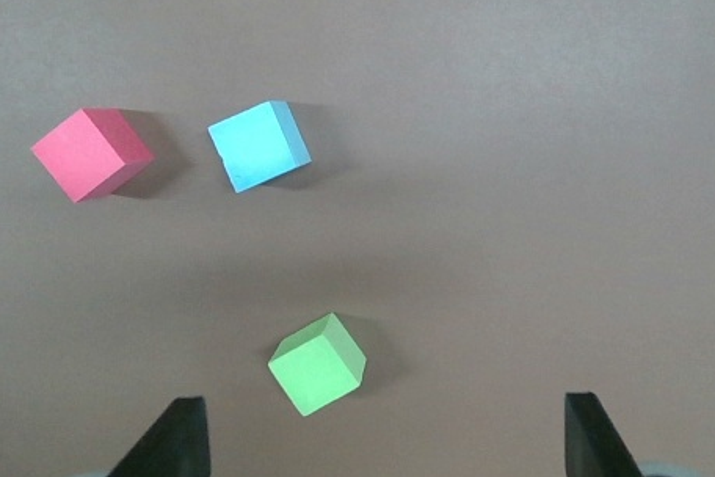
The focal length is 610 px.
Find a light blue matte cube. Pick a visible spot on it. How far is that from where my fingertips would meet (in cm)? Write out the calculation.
Where the fingertips would meet: pixel (388, 402), depth ≈ 16.4 cm
Light blue matte cube: pixel (259, 143), depth ≈ 51.0 cm
Forward = object depth − fingertip depth = 51.0 − 16.4 = 34.6 cm
Right of the fingertips ≈ -13.1 cm
Down from the fingertips ≈ -9.2 cm
Total distance = √(forward² + right² + down²) = √(34.6² + (-13.1)² + (-9.2)²) = 38.1 cm
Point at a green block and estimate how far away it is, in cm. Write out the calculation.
Pixel: (319, 363)
Edges: (282, 388), (353, 341)
Apparent size = √((353 − 282)² + (388 − 341)²) = 85 px
Physical size ≈ 7.5 cm
Depth = focal length × physical size / apparent size = 610 × 7.5 / 85 = 53.8 cm
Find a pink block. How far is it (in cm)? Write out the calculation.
Pixel: (91, 154)
Edges: (57, 181), (129, 125)
Apparent size = √((129 − 57)² + (181 − 125)²) = 91 px
Physical size ≈ 7.7 cm
Depth = focal length × physical size / apparent size = 610 × 7.7 / 91 = 51.6 cm
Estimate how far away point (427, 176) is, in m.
0.57
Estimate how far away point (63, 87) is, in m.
0.57
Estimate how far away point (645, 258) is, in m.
0.58
